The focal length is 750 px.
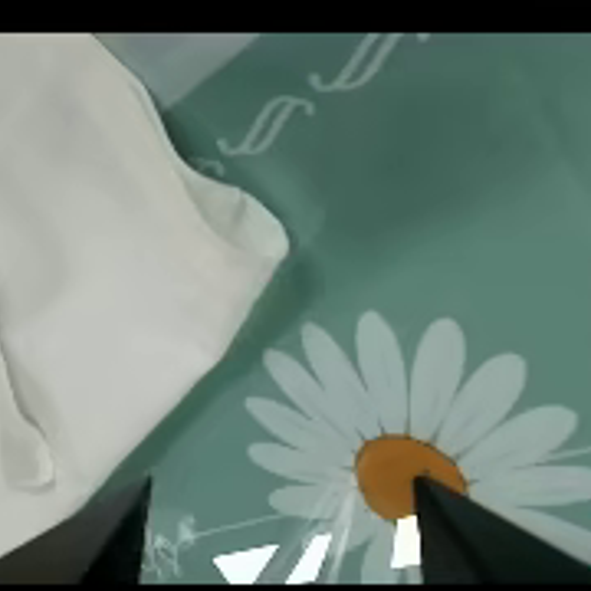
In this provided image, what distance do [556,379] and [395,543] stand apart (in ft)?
0.287

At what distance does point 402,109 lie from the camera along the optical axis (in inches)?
7.51

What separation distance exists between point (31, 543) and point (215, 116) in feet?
0.411

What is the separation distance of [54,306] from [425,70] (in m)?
0.162

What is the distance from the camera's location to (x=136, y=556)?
0.579 ft

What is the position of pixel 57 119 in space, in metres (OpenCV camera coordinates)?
(-0.076, -0.056, 0.243)

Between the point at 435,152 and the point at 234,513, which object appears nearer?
the point at 435,152

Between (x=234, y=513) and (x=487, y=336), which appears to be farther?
(x=234, y=513)

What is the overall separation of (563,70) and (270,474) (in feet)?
0.526

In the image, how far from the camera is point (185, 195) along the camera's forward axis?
0.227 metres

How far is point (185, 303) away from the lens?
0.245 metres

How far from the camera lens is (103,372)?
280 mm

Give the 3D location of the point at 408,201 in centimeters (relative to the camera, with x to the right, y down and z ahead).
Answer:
(2.9, -2.4, 19.9)

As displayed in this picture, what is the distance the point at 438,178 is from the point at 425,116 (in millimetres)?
16

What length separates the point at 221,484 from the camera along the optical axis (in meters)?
0.278

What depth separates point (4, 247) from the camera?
0.277 meters

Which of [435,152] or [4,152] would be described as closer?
[435,152]

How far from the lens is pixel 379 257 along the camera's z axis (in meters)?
0.209

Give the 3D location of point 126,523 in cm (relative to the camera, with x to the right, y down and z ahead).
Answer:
(-3.8, 5.1, 16.6)

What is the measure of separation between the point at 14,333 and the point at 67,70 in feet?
0.362

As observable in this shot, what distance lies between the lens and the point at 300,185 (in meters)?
0.212
